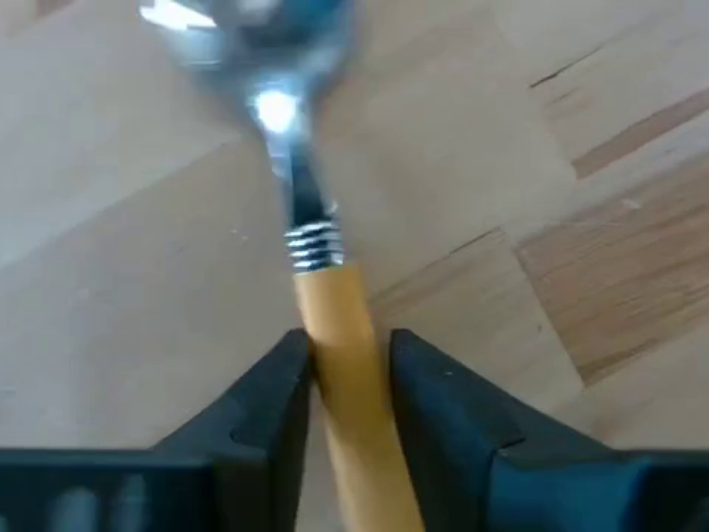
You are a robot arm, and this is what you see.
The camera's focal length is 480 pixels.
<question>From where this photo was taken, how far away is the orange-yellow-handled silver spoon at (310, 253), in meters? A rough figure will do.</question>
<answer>0.09 meters, roughly.</answer>
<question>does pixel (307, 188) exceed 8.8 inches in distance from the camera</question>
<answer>Nope</answer>
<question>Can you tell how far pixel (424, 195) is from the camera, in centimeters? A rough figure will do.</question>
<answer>It's roughly 10 centimeters from the lens.</answer>
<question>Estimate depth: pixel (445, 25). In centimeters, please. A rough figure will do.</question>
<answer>10 centimeters from the camera.</answer>
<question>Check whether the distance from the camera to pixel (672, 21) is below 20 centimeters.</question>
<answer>Yep</answer>
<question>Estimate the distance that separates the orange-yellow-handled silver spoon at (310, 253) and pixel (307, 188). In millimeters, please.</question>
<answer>Just about 13 millimeters.</answer>
